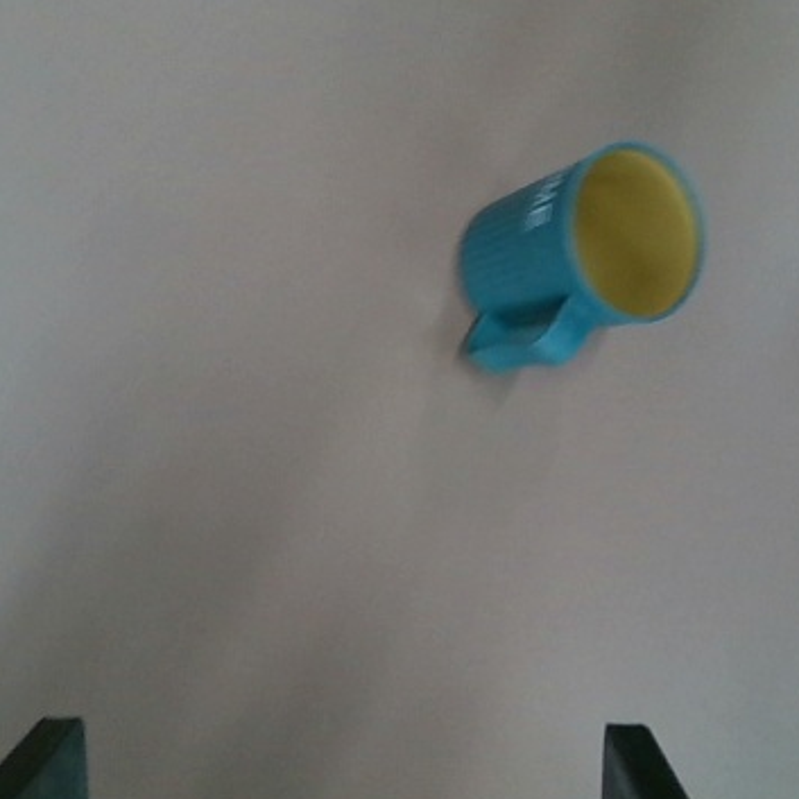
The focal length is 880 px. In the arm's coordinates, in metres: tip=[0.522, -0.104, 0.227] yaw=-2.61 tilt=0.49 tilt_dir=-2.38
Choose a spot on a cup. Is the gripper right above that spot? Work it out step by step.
Cup: at (539, 288)
Going straight down, the gripper lands at: (130, 566)
Offset right in the image: about 0.170 m
Offset up in the image: about 0.118 m
Image right, in the arm's axes = (cos(yaw), sin(yaw)) = (cos(-2.61), sin(-2.61)) = (-0.862, -0.507)
Image up, in the arm's axes = (-sin(yaw), cos(yaw)) = (0.507, -0.862)
Move = offset right * image right + offset up * image up = 0.170 * (-0.862, -0.507) + 0.118 * (0.507, -0.862) = (-0.087, -0.188) m
Target = tip + move = (0.522, -0.104) + (-0.087, -0.188) = (0.435, -0.292) m
Length of the move = sqrt((-0.087)^2 + (-0.188)^2) = 0.207 m
Lined up (within 0.02 m)? 0.207 >= 0.02, so no
